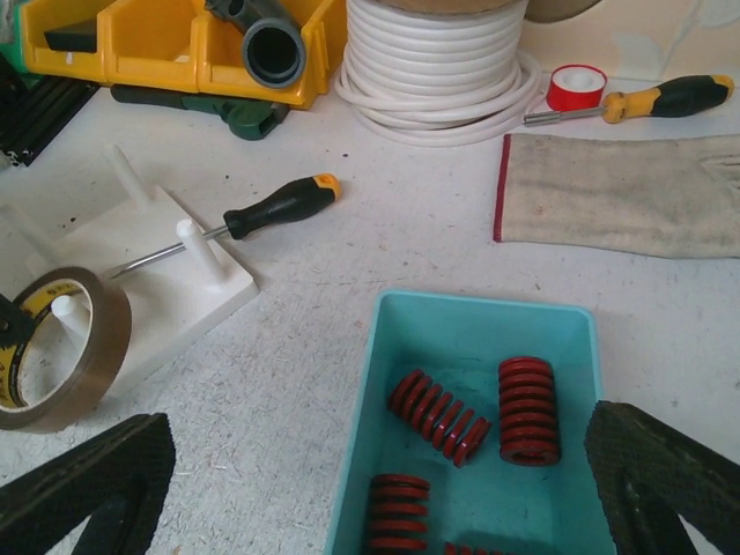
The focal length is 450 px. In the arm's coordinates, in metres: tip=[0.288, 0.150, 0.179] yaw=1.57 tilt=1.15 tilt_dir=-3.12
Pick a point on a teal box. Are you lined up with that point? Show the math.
Teal box: pixel (491, 503)
Where the gripper would land if lowered vertically: (392, 540)
Offset right in the picture: about 0.052 m
Offset up in the picture: about 0.019 m
Picture right, in the arm's axes = (cos(yaw), sin(yaw)) = (cos(1.57), sin(1.57)) = (0.001, 1.000)
Picture up, in the arm's axes = (-sin(yaw), cos(yaw)) = (-1.000, 0.001)
Move = offset right * picture right + offset up * picture up = 0.052 * (0.001, 1.000) + 0.019 * (-1.000, 0.001) = (-0.019, 0.052) m
New position = tip + move = (0.288, 0.150) + (-0.019, 0.052) = (0.269, 0.202) m
Distance to move = sqrt((-0.019)^2 + 0.052^2) = 0.055 m
Lined up (within 0.02 m)? 0.055 >= 0.02, so no
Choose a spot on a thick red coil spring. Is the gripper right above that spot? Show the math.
Thick red coil spring: pixel (420, 401)
Where the gripper would land if lowered vertically: (392, 540)
Offset right in the picture: about 0.017 m
Offset up in the picture: about 0.066 m
Picture right, in the arm's axes = (cos(yaw), sin(yaw)) = (cos(1.57), sin(1.57)) = (0.001, 1.000)
Picture up, in the arm's axes = (-sin(yaw), cos(yaw)) = (-1.000, 0.001)
Move = offset right * picture right + offset up * picture up = 0.017 * (0.001, 1.000) + 0.066 * (-1.000, 0.001) = (-0.066, 0.017) m
New position = tip + move = (0.288, 0.150) + (-0.066, 0.017) = (0.222, 0.167) m
Distance to move = sqrt((-0.066)^2 + 0.017^2) = 0.068 m
Lined up (within 0.02 m)? 0.068 >= 0.02, so no
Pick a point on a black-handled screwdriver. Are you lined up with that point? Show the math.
Black-handled screwdriver: pixel (302, 197)
Where the gripper would land if lowered vertically: (392, 540)
Offset right in the picture: about -0.063 m
Offset up in the picture: about 0.233 m
Picture right, in the arm's axes = (cos(yaw), sin(yaw)) = (cos(1.57), sin(1.57)) = (0.001, 1.000)
Picture up, in the arm's axes = (-sin(yaw), cos(yaw)) = (-1.000, 0.001)
Move = offset right * picture right + offset up * picture up = -0.063 * (0.001, 1.000) + 0.233 * (-1.000, 0.001) = (-0.233, -0.063) m
New position = tip + move = (0.288, 0.150) + (-0.233, -0.063) = (0.055, 0.087) m
Distance to move = sqrt((-0.233)^2 + (-0.063)^2) = 0.241 m
Lined up (within 0.02 m)? 0.241 >= 0.02, so no
